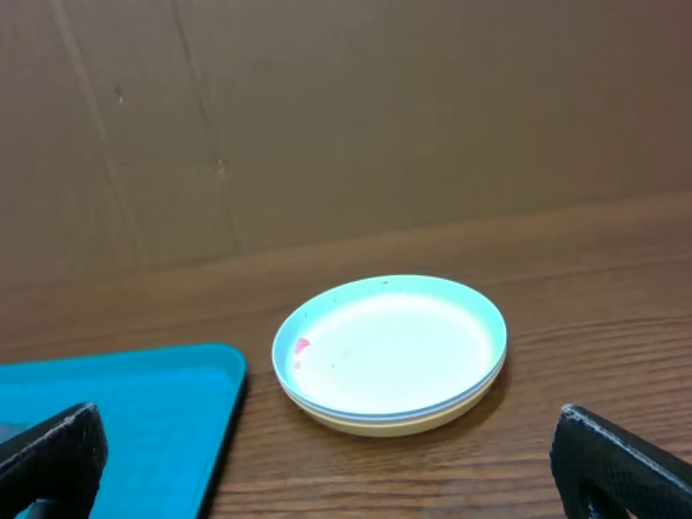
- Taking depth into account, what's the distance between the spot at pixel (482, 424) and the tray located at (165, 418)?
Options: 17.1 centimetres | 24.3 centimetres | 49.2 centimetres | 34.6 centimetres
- 24.3 centimetres
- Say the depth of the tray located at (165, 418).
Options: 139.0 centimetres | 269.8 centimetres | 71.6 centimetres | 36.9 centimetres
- 36.9 centimetres
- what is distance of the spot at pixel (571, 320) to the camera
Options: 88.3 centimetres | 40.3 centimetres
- 40.3 centimetres
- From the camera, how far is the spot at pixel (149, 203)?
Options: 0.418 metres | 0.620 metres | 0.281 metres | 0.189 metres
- 0.620 metres
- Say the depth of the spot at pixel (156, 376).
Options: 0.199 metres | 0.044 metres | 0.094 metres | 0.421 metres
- 0.421 metres
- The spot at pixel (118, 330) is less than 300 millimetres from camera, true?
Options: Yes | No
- No
